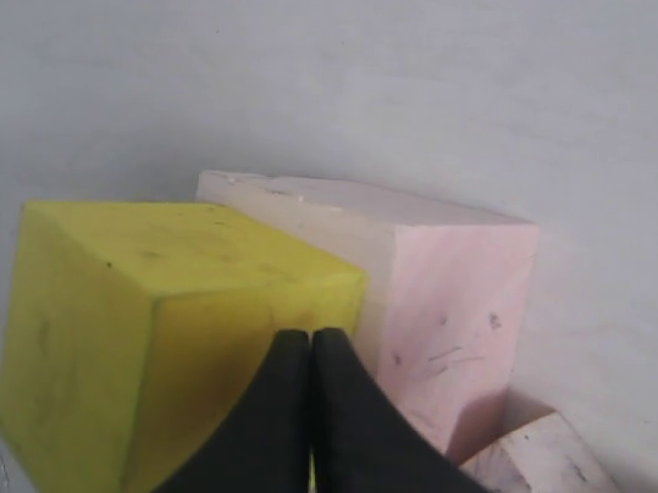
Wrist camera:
Q1. Looking at this photo, is point (36, 236) or point (652, 222) farther from where the picture was taken?
A1. point (652, 222)

Q2. I'd like to know which is nearer the camera: point (188, 267) or point (110, 216).
A2. point (188, 267)

Q3. Tell me whether point (26, 186) is closer to the camera than point (514, 294). Answer yes or no.
A3. No.

